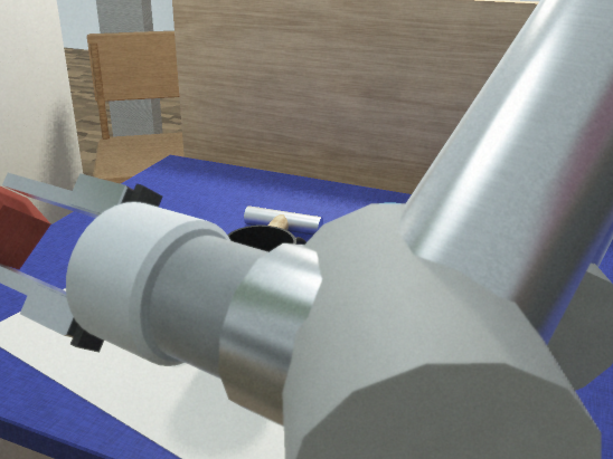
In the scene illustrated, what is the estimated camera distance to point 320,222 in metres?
0.918

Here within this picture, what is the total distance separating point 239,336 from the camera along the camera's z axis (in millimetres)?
271

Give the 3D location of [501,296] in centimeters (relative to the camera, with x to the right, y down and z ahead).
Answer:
(7.2, 2.5, 24.6)

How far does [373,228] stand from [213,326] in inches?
3.23

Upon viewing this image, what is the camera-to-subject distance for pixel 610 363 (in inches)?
17.59

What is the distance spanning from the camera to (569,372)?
448 mm

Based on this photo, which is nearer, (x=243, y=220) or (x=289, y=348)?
(x=289, y=348)

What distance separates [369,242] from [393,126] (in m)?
0.849

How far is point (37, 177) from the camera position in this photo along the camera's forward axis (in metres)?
1.212

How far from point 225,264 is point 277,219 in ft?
2.003

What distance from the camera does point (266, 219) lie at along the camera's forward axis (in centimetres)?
93.0

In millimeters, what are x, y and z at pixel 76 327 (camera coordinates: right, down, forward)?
(-126, 54, 361)

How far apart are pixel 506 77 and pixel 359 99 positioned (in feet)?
2.651

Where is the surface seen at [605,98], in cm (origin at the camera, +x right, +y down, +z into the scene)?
(12.4, -5.4, 27.9)

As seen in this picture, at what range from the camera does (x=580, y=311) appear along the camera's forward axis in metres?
0.426

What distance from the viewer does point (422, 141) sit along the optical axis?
1.085m

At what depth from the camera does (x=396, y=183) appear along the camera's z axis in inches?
44.64

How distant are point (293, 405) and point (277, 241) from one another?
0.478m

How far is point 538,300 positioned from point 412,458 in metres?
0.080
